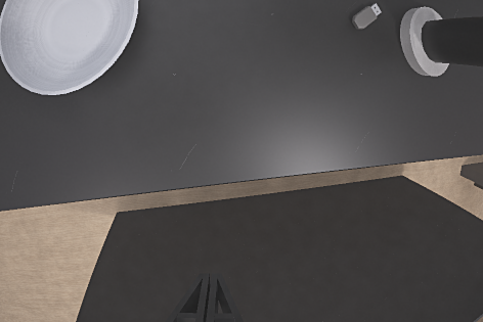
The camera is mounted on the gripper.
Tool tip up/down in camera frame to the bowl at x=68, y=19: up
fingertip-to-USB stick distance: 29 cm
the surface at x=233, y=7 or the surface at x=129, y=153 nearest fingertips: the surface at x=129, y=153
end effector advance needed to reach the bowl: 12 cm
